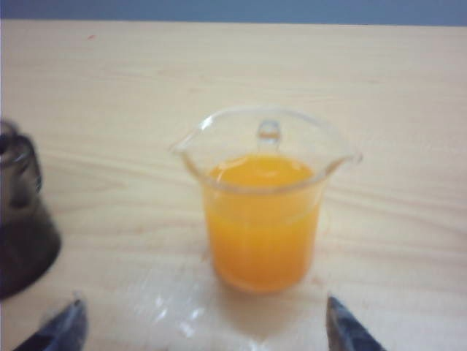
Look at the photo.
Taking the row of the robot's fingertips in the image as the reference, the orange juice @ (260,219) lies above it.
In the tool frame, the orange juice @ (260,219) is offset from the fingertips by 17 mm right, 0 mm up and 38 mm forward.
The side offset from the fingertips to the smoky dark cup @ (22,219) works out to 84 mm left.
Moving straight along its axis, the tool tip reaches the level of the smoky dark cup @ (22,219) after 48 mm.
